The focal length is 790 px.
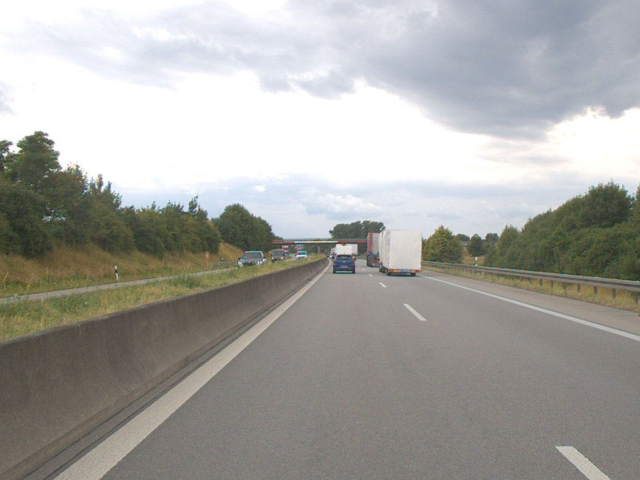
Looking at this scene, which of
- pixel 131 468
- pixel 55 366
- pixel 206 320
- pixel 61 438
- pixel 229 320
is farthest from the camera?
pixel 229 320

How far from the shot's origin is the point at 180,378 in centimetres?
953

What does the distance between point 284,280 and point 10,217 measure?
30.7 meters

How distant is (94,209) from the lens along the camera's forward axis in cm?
7487

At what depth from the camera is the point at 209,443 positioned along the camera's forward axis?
6.30m

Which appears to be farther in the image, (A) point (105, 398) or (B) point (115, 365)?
(B) point (115, 365)

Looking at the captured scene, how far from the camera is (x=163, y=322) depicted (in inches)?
406

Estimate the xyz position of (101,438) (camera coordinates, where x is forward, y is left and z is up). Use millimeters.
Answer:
(6481, 1767, -1535)

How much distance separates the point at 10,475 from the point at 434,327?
38.3 feet

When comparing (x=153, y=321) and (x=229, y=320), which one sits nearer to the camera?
(x=153, y=321)

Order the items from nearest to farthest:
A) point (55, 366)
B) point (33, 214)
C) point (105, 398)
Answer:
point (55, 366) → point (105, 398) → point (33, 214)

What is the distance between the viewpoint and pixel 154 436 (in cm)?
660

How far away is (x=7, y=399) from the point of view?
222 inches

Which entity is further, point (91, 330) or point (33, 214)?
point (33, 214)

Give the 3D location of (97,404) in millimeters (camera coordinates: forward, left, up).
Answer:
(7035, 1957, -1383)

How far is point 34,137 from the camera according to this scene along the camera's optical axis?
2236 inches

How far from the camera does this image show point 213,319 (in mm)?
13861

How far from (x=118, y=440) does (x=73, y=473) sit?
922 mm

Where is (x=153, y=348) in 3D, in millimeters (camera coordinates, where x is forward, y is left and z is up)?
(9558, 1996, -1243)

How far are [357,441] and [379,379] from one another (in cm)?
302

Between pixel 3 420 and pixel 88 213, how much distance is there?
63381mm

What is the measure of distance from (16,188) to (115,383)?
50.4 m

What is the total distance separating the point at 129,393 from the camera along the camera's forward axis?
7895 mm
